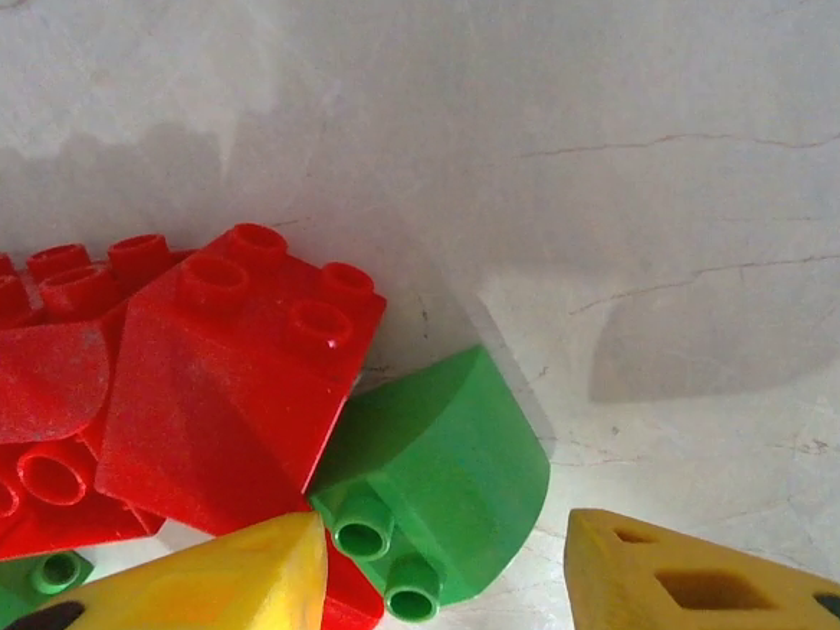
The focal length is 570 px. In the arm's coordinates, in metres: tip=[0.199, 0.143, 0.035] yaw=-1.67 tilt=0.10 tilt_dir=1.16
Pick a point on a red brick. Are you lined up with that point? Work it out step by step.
Red brick: at (242, 371)
Spot straight below the gripper: (443, 541)
Error right in the picture ≈ -0.026 m
Error up in the picture ≈ 0.034 m
Picture right, in the arm's axes = (cos(yaw), sin(yaw)) = (cos(-1.67), sin(-1.67)) = (-0.099, -0.995)
Picture up, in the arm's axes = (-sin(yaw), cos(yaw)) = (0.995, -0.099)
Move = error right × picture right + error up × picture up = -0.026 × (-0.099, -0.995) + 0.034 × (0.995, -0.099) = (0.036, 0.023) m
Goal = tip + move = (0.199, 0.143) + (0.036, 0.023) = (0.235, 0.166) m
Distance to move = √(0.036² + 0.023²) = 0.043 m
Lined up (within 0.02 m)? 0.043 ≥ 0.02, so no
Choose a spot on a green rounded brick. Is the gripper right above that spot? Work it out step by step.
Green rounded brick: at (449, 463)
Spot straight below the gripper: (443, 541)
Error right in the picture ≈ 0.001 m
Error up in the picture ≈ 0.012 m
Picture right, in the arm's axes = (cos(yaw), sin(yaw)) = (cos(-1.67), sin(-1.67)) = (-0.099, -0.995)
Picture up, in the arm's axes = (-sin(yaw), cos(yaw)) = (0.995, -0.099)
Move = error right × picture right + error up × picture up = 0.001 × (-0.099, -0.995) + 0.012 × (0.995, -0.099) = (0.012, -0.002) m
Goal = tip + move = (0.199, 0.143) + (0.012, -0.002) = (0.211, 0.141) m
Distance to move = √(0.012² + (-0.002)²) = 0.012 m
Lined up (within 0.02 m)? 0.012 < 0.02, so yes
